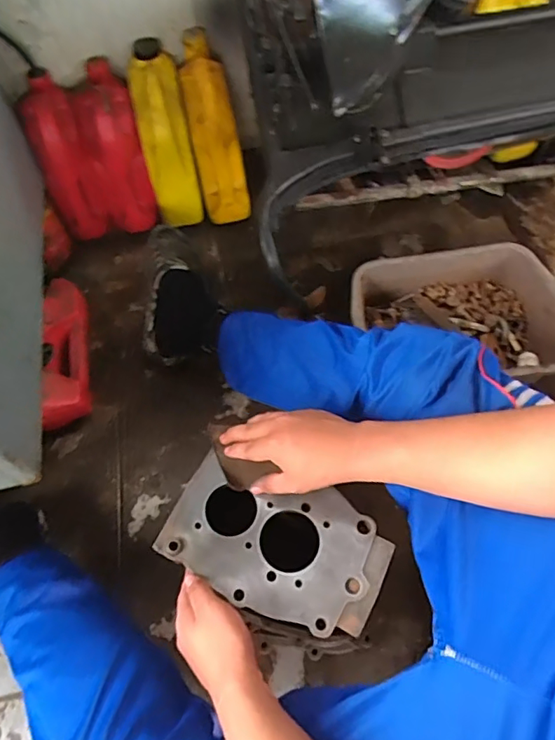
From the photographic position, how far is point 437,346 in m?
0.590

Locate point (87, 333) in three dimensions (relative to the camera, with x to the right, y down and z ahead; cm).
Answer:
(-36.1, -6.9, 96.7)

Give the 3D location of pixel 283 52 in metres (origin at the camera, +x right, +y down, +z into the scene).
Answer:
(0.008, -0.424, 0.679)

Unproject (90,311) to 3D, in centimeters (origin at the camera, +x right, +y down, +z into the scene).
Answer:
(-37.2, -11.7, 101.2)

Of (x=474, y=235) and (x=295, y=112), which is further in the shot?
(x=474, y=235)

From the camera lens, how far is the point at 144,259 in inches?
40.22

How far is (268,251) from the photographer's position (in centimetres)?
79.2

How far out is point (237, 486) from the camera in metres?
0.593

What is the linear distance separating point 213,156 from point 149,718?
2.909 ft

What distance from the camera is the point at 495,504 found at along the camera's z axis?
0.476 metres

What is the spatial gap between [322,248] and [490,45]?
1.462 feet

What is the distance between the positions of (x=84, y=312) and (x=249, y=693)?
0.734m

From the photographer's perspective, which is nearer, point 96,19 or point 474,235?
point 96,19

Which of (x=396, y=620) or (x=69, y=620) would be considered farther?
(x=396, y=620)

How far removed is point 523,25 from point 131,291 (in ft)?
2.617

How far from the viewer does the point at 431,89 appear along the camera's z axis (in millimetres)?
784

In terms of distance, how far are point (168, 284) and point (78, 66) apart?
445mm

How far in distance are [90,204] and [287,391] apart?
600mm

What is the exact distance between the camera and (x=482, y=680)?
41.3 centimetres

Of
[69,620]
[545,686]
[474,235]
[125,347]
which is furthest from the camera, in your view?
[474,235]

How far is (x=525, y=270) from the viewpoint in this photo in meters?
0.889

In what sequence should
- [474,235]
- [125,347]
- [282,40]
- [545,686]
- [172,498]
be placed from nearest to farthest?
1. [545,686]
2. [282,40]
3. [172,498]
4. [125,347]
5. [474,235]

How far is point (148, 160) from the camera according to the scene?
96.5cm
